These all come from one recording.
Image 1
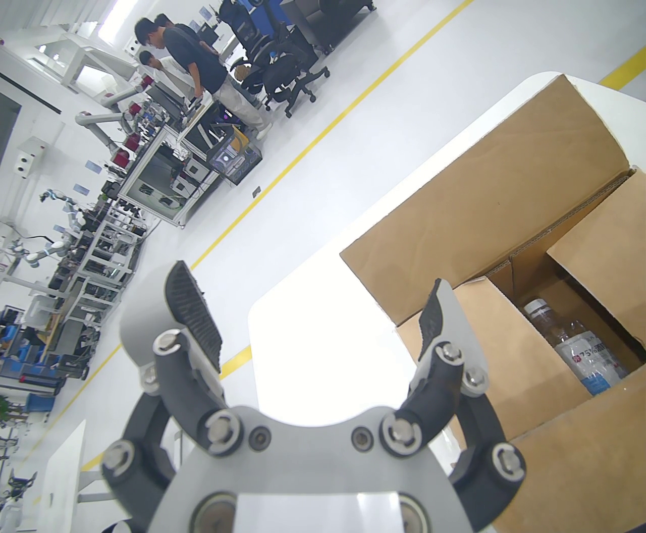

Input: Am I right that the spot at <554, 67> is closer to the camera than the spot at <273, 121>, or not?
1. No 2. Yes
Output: 2
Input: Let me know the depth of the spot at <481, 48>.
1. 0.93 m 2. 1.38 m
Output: 2
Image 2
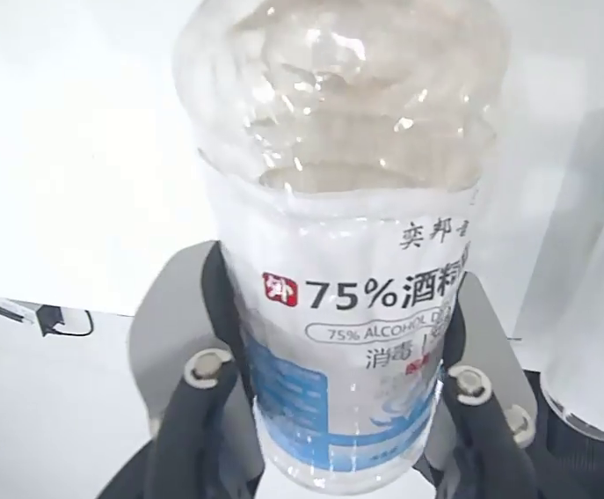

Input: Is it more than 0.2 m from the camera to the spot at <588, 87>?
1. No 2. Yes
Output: 1
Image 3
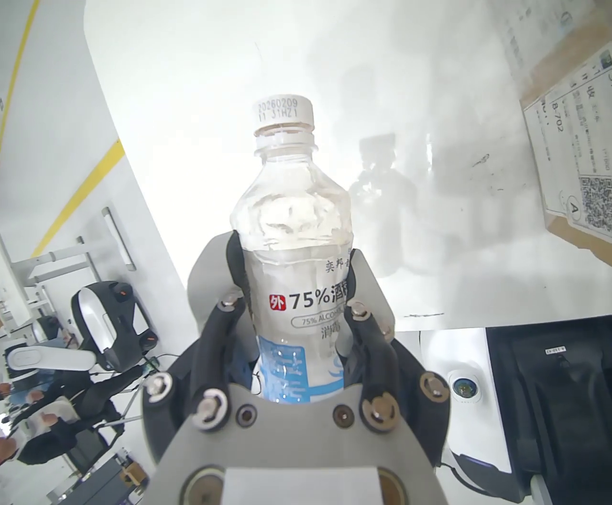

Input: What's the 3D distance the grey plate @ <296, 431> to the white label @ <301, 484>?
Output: 0.01 m
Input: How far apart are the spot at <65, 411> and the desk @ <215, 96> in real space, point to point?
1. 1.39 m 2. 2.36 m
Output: 2
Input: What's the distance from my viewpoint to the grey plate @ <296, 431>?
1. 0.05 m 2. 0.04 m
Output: 1
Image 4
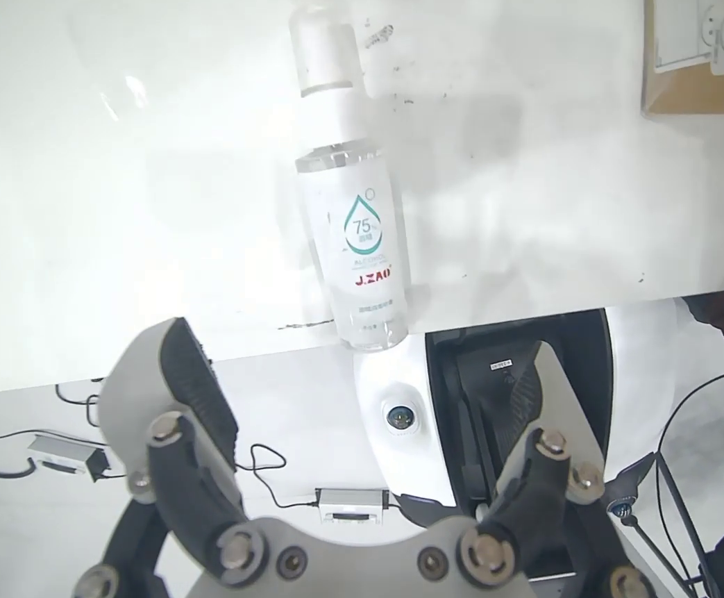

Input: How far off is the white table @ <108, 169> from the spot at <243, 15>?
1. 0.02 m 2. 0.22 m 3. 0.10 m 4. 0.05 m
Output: 3
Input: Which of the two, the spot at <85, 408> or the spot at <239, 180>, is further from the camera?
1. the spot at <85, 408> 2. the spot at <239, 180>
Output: 1
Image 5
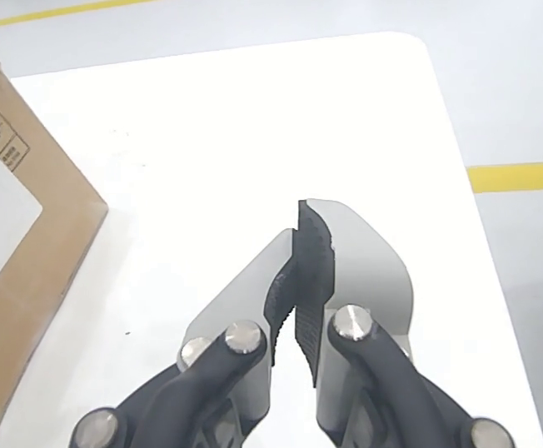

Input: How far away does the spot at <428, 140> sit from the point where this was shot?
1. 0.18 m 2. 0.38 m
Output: 2
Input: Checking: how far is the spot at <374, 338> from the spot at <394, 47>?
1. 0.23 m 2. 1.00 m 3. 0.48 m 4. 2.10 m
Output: 3
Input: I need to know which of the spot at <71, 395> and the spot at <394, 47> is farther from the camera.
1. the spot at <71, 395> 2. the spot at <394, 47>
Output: 2
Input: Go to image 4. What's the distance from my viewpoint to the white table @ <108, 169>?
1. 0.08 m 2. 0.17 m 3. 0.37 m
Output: 2
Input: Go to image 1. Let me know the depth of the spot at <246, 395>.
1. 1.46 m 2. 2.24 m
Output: 1
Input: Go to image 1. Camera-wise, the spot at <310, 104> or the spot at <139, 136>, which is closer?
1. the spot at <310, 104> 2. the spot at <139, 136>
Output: 1
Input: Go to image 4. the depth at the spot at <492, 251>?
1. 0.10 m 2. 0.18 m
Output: 2
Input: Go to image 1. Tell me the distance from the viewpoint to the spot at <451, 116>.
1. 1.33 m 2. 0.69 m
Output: 1
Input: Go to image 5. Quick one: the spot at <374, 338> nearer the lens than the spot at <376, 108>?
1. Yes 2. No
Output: 1
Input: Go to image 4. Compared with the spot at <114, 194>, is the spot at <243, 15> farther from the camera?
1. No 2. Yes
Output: 1
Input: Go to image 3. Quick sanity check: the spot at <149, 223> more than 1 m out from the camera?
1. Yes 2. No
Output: 1
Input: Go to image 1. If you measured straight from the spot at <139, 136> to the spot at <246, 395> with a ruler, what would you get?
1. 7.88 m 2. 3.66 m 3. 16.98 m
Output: 2
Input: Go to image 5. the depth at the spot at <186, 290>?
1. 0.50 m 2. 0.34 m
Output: 2
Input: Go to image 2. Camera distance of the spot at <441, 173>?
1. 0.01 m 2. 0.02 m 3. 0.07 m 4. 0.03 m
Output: 3
